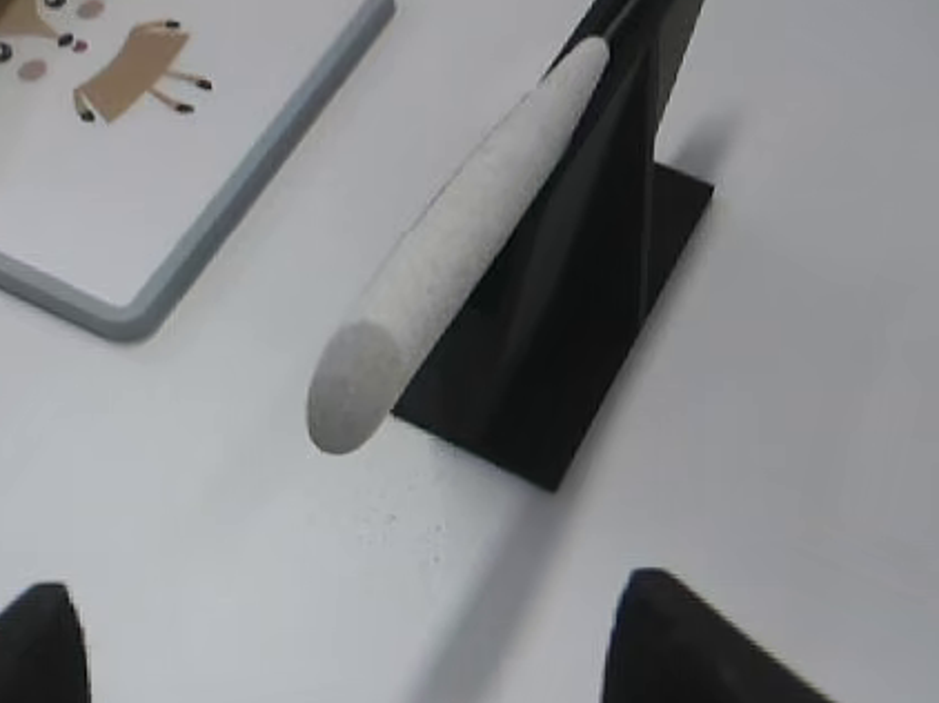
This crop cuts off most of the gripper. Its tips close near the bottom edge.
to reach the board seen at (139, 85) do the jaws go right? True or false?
false
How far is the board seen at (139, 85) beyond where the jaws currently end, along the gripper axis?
approximately 0.381 metres
